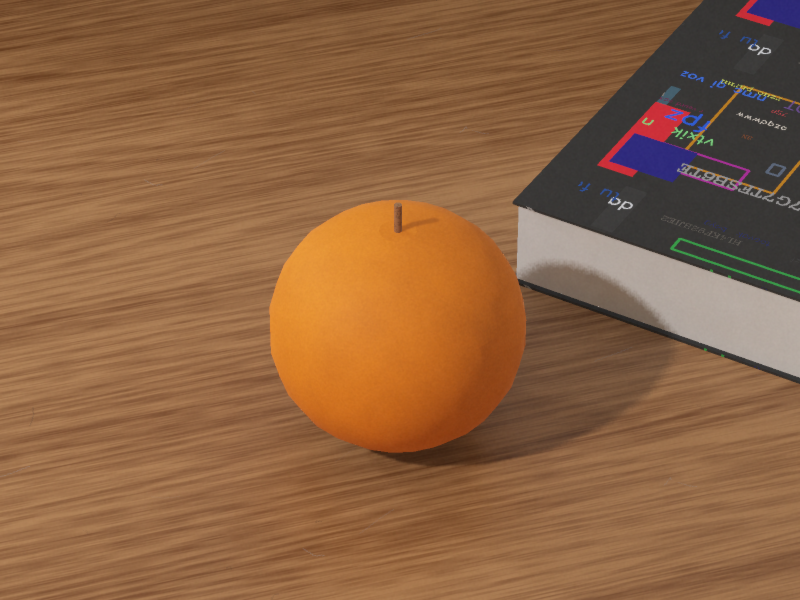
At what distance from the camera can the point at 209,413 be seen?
1041mm

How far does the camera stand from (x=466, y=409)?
99.3 cm

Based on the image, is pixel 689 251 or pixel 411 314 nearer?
pixel 411 314

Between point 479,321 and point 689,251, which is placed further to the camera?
point 689,251

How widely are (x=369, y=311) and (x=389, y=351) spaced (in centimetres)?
1.4

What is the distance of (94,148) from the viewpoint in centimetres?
116.1

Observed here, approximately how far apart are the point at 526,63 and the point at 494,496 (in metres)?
0.253

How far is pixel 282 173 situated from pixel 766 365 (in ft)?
0.661

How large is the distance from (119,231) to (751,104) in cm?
23.1

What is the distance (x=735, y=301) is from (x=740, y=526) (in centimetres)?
9.0

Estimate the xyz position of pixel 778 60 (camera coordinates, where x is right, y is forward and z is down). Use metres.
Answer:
(0.138, 1.147, -0.088)

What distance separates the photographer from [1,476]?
3.330 feet

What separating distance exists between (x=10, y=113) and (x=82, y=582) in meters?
0.262

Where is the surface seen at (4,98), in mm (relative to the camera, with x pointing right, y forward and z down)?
(-150, 1187, -76)

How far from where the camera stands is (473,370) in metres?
0.985

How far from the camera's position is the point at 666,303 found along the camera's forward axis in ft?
3.504

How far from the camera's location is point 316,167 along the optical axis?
1.152 m

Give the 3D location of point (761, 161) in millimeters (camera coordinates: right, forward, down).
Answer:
(126, 1096, -48)

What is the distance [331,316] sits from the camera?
0.980m

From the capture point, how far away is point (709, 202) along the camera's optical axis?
1.077 m

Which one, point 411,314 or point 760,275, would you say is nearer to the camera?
point 411,314
